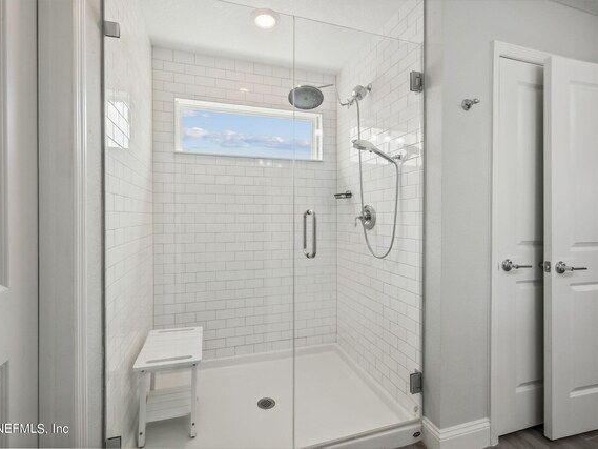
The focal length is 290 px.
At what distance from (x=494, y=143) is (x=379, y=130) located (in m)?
0.62

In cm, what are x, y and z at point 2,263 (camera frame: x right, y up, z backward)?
(-89, -12, -83)

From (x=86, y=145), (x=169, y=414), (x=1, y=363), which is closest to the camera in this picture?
(x=1, y=363)

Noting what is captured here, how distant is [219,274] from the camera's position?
173 cm

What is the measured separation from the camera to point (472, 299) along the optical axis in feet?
5.25

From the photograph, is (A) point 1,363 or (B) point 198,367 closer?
(A) point 1,363

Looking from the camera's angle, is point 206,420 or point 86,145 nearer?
point 86,145

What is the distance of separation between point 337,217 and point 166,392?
4.60 ft

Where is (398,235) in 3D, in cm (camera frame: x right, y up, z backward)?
(61, -6, -179)

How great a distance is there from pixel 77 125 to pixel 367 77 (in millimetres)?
1590

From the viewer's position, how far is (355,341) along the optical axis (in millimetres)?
1944

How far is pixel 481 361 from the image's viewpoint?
5.33 ft

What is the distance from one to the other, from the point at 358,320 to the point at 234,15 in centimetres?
200

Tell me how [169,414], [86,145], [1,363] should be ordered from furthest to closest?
[169,414] > [86,145] > [1,363]

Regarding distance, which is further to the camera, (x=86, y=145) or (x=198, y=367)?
(x=198, y=367)

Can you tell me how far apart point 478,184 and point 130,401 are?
7.03 ft

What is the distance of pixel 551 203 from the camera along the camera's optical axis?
1.63m

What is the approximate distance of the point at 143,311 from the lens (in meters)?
1.56

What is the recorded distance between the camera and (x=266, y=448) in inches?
57.6

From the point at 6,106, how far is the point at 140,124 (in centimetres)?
72

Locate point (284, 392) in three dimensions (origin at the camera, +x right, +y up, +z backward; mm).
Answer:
(-90, -995, -1711)

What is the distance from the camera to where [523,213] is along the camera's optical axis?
1719 mm

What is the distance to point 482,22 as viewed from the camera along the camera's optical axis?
1605mm
